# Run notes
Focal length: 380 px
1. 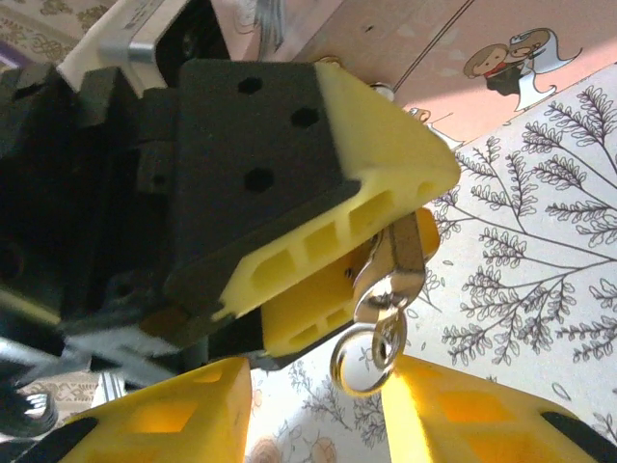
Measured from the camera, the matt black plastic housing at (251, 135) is 0.075 m away.
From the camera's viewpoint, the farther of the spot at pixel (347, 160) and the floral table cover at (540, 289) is the floral table cover at (540, 289).
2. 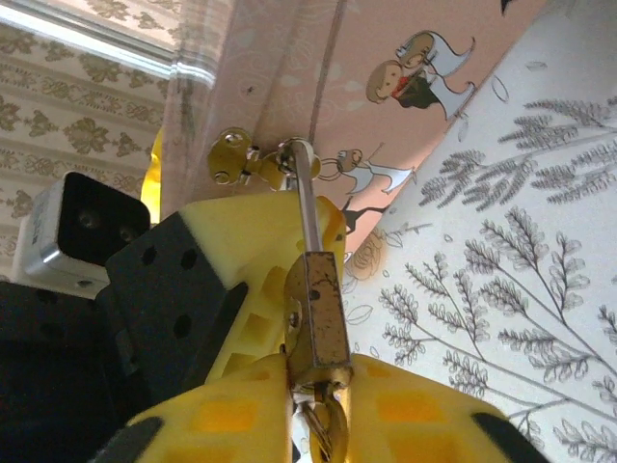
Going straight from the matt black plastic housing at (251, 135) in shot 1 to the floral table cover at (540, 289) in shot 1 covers 0.108 m.
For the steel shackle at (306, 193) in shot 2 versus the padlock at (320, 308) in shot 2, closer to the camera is the padlock.
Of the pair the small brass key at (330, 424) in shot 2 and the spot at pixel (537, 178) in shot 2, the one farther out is the spot at pixel (537, 178) in shot 2.
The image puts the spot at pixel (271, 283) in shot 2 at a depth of 0.097 m.
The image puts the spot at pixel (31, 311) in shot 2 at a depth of 0.105 m.
